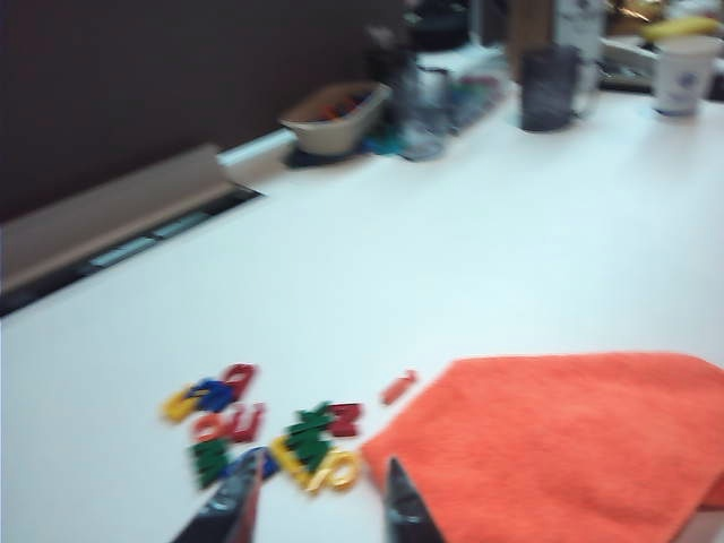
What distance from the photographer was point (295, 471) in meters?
0.307

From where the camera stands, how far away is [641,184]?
54.6 centimetres

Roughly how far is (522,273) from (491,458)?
19.9cm

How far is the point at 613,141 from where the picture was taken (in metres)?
0.642

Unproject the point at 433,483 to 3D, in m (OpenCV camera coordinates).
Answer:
(0.034, 0.115, 0.280)

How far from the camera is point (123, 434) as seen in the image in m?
0.356

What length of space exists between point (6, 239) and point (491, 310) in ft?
1.661

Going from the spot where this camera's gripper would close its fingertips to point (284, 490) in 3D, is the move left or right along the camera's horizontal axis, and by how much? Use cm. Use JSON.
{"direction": "left", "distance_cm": 4.2}

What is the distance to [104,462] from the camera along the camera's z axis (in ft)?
1.112

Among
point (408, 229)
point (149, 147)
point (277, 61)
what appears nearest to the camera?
point (408, 229)

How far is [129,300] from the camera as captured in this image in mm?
496

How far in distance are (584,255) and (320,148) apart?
1.250ft

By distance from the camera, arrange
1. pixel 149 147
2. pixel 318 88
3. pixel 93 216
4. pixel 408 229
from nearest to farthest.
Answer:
1. pixel 408 229
2. pixel 93 216
3. pixel 149 147
4. pixel 318 88

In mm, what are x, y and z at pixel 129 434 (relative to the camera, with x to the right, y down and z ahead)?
(-166, 112, 355)

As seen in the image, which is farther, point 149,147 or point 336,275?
point 149,147

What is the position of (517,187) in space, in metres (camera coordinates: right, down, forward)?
(0.164, -0.096, 0.579)

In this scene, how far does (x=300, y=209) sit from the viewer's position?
23.84 inches

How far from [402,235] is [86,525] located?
0.353 m

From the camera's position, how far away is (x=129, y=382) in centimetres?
39.9

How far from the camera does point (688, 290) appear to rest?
0.400 meters

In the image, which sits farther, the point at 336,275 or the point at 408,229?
the point at 408,229

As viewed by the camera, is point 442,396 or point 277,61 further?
point 277,61

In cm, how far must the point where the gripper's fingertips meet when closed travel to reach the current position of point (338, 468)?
22.7

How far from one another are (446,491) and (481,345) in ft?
0.421

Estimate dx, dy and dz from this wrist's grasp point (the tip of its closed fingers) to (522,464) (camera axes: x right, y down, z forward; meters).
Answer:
(0.092, 0.068, 0.189)

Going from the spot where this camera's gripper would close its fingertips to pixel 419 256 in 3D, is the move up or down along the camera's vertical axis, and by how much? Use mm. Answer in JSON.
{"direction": "up", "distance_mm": 54}

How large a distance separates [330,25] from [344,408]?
0.639 metres
